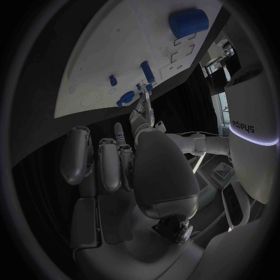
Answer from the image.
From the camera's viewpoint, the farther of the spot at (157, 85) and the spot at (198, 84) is the spot at (198, 84).
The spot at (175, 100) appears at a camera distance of 1152 millimetres.
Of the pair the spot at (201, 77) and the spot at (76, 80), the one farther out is the spot at (201, 77).
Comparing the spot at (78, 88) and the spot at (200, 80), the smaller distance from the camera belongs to the spot at (78, 88).
